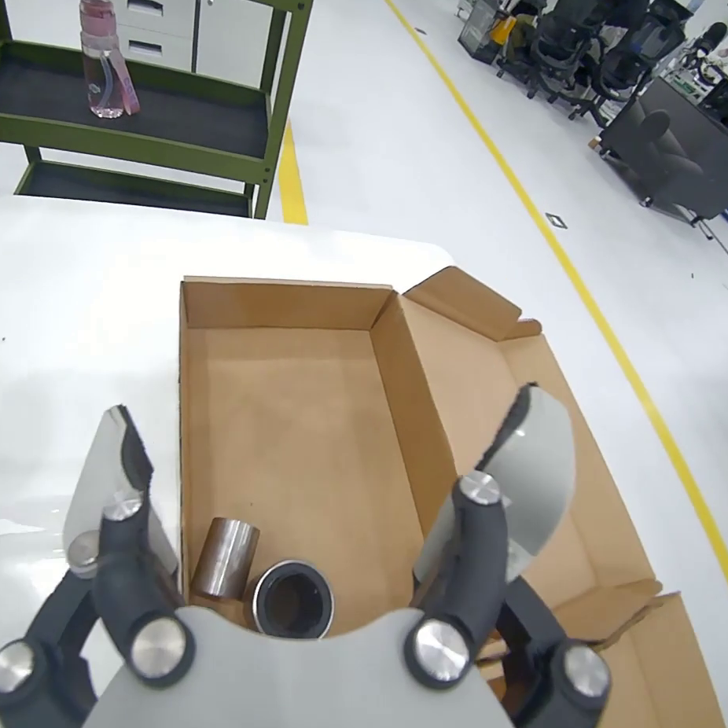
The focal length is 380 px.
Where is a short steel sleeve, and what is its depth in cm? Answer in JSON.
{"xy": [227, 557], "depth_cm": 25.8}
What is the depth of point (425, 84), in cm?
223.5
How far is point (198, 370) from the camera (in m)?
0.358
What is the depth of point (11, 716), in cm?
6.1
